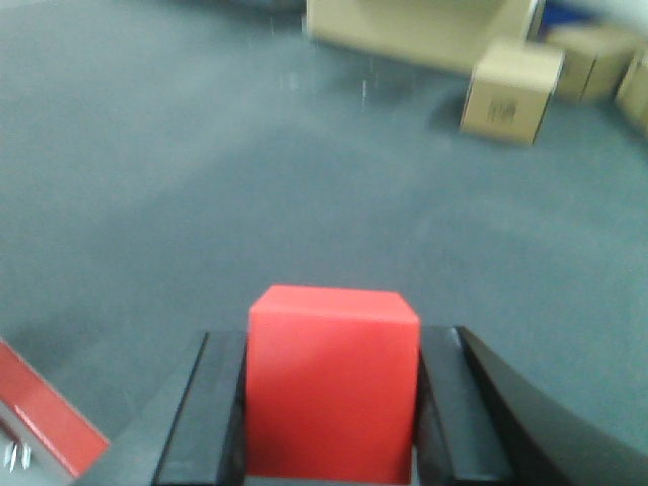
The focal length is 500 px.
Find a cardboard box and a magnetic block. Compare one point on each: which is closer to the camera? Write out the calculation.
Cardboard box: at (513, 81), depth ≈ 71.6 cm
Magnetic block: at (334, 351), depth ≈ 10.1 cm
Comparison: 10.1 < 71.6
Closer to the camera: magnetic block
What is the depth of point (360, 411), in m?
0.104
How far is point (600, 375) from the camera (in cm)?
44.4
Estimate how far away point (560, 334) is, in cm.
47.7
